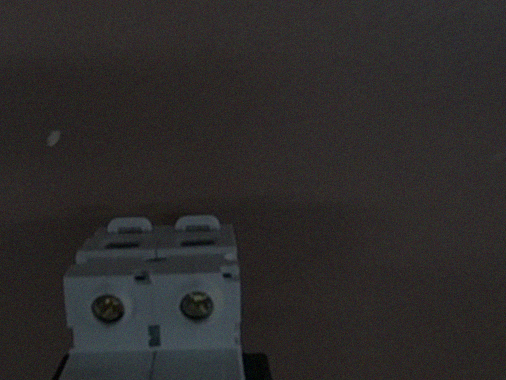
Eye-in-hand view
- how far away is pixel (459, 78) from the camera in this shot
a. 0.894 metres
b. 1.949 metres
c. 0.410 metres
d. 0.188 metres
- d.
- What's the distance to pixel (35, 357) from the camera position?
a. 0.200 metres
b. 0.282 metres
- a.
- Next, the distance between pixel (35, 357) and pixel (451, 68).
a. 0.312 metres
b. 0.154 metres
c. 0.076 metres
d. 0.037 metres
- b.
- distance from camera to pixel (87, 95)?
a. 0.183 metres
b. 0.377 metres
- a.
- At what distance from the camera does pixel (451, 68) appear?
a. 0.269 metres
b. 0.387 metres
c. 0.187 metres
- c.
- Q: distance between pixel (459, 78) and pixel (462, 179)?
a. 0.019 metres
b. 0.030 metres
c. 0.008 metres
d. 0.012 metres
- b.
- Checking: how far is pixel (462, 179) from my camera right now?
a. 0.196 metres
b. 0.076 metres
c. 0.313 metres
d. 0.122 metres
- a.
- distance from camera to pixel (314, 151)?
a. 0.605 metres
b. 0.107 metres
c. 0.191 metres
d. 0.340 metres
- c.
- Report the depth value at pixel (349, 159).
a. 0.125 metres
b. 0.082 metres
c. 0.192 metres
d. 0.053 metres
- c.
